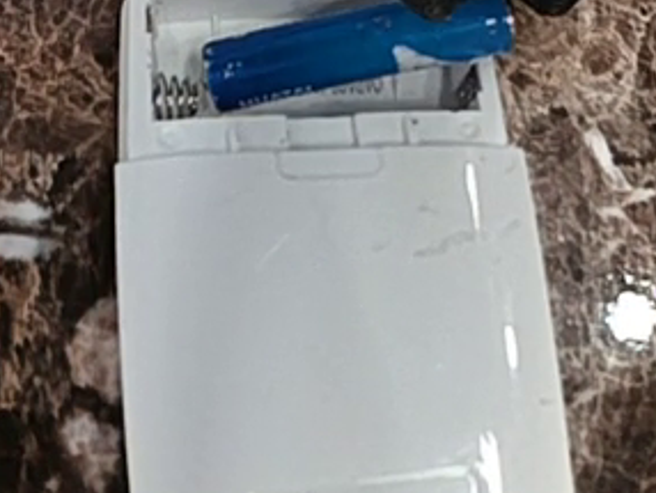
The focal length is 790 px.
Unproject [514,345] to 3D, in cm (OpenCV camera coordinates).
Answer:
(2.3, 1.2, 9.5)

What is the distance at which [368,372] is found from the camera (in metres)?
0.092

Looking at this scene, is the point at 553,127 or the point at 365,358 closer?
the point at 365,358

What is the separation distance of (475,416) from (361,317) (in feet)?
0.060

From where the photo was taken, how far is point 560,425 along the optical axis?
0.306 feet

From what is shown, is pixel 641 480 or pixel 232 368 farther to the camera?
pixel 641 480

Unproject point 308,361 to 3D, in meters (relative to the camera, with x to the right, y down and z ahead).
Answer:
(-0.002, 0.013, 0.091)

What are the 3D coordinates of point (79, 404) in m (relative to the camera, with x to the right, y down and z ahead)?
(-0.034, 0.021, 0.103)

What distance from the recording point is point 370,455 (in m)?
0.089

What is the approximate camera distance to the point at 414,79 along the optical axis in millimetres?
109

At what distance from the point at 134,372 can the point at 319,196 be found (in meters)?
0.031

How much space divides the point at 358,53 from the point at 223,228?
29 mm

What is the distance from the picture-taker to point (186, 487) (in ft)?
0.282

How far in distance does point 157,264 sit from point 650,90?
0.090m

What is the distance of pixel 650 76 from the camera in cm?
13.0

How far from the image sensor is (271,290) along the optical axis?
0.306 feet

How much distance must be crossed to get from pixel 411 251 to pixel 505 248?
0.041 feet

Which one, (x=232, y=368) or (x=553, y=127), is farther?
(x=553, y=127)

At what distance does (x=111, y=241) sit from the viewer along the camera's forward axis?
11.0 centimetres

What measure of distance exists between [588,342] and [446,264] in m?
0.033

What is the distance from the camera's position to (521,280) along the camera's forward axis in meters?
0.098
